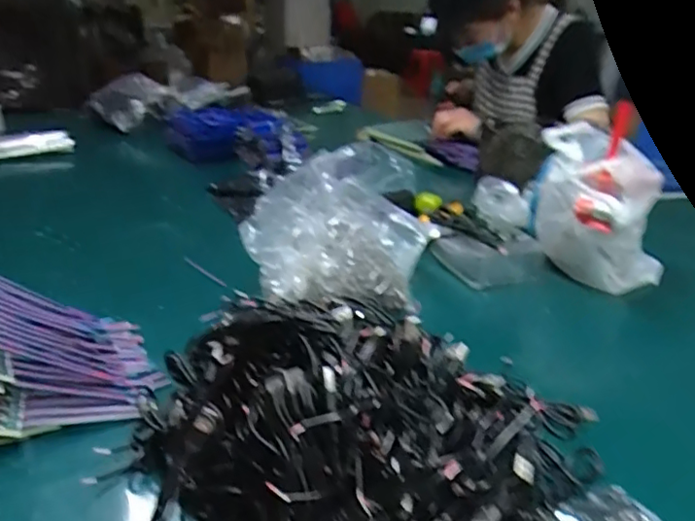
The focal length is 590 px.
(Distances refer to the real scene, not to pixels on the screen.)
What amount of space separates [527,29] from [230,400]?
1146 mm

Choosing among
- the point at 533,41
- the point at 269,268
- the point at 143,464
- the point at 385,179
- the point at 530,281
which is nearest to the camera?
the point at 143,464

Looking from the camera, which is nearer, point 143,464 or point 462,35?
point 143,464

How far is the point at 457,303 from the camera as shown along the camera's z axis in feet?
2.52

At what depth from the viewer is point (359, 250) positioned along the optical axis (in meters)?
0.64

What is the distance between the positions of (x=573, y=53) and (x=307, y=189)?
2.175 feet

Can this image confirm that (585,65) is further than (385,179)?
Yes

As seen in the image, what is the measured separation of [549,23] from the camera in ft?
4.16

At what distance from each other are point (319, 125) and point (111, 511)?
1.13m

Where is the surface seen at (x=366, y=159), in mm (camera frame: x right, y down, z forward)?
(35, -179, 1051)

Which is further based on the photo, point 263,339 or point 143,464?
point 143,464

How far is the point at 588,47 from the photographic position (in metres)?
1.18

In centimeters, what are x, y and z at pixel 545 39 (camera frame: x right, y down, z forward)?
(42.3, -47.2, 125.8)

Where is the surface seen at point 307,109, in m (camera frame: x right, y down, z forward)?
(-0.122, -0.461, 1.800)

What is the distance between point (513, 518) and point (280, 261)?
0.34 metres

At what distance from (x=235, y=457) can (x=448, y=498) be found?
13.4cm

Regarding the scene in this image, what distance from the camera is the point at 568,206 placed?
0.70m

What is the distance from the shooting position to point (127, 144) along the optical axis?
51.94 inches

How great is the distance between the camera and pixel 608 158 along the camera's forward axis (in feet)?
2.26

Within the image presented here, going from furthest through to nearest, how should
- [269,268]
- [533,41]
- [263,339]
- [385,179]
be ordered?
[533,41] > [385,179] > [269,268] > [263,339]

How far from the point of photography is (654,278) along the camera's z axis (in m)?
0.73

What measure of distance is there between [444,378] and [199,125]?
39.13 inches

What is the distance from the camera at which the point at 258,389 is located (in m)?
0.36
